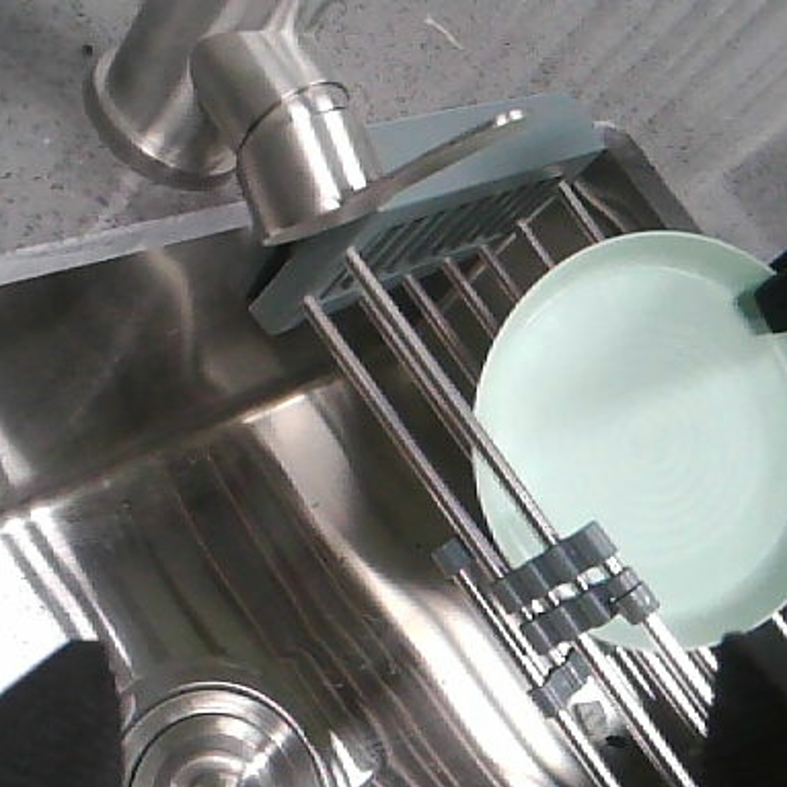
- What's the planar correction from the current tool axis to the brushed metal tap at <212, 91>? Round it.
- Left: 0.05 metres, up: 0.06 metres.
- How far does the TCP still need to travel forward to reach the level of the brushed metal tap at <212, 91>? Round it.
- About 0.21 metres.
